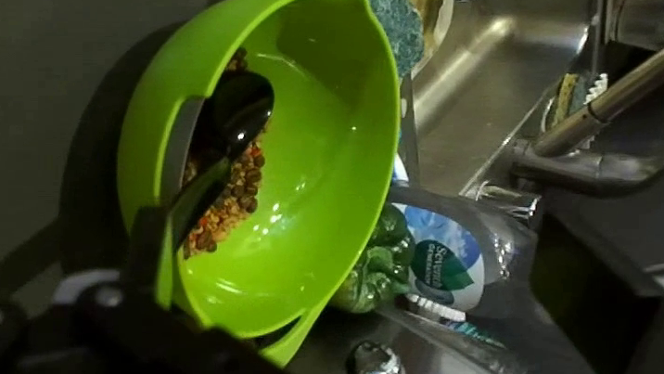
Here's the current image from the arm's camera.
How do the spot at pixel x=118, y=86 and the spot at pixel x=390, y=138 compare, which is closer to the camera?
1: the spot at pixel x=390, y=138
2: the spot at pixel x=118, y=86
-> 2
Can you tell me which is farther away, the spot at pixel x=540, y=6 or the spot at pixel x=254, y=371?
1: the spot at pixel x=540, y=6
2: the spot at pixel x=254, y=371
-> 1
Could you estimate how far the spot at pixel x=408, y=33 is from the camera?
1: 544 millimeters
2: 1724 millimeters
3: 969 millimeters
4: 3068 millimeters
-> 1
distance from camera to the spot at pixel x=386, y=236?
1: 1235 millimeters
2: 2000 millimeters
3: 471 millimeters
4: 763 millimeters
-> 3
What's the length of the vector from the spot at pixel x=118, y=86 to the spot at pixel x=338, y=366?
1: 401 millimeters
2: 240 millimeters
3: 670 millimeters
-> 2
Give me the depth of the spot at pixel x=338, y=366.
1: 265 millimeters
2: 467 millimeters
-> 2
